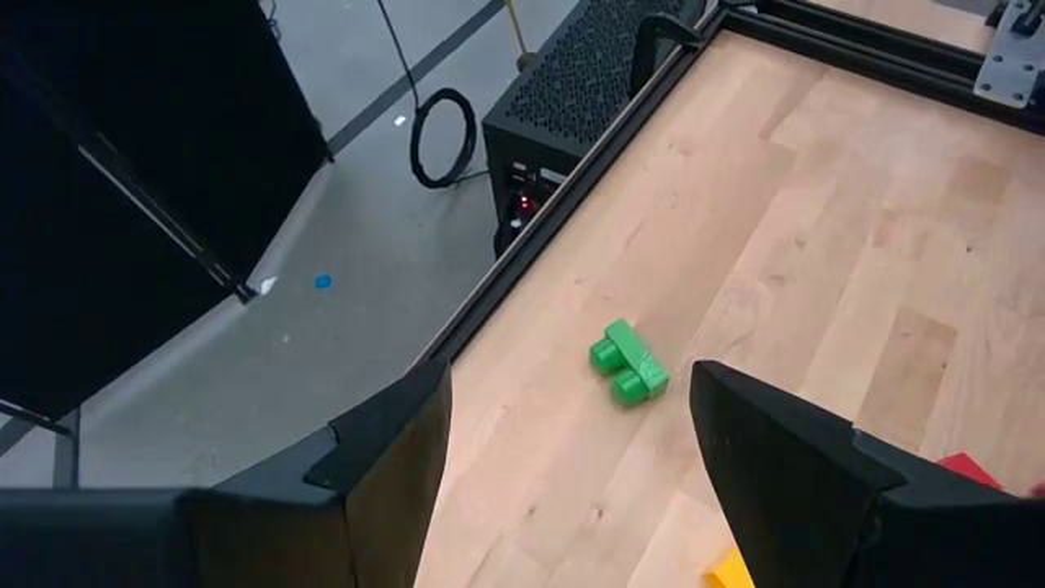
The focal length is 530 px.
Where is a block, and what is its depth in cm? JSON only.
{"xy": [622, 358], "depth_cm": 43.4}
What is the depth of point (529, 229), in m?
0.501
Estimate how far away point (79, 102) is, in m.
0.947
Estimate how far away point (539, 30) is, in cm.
202.1
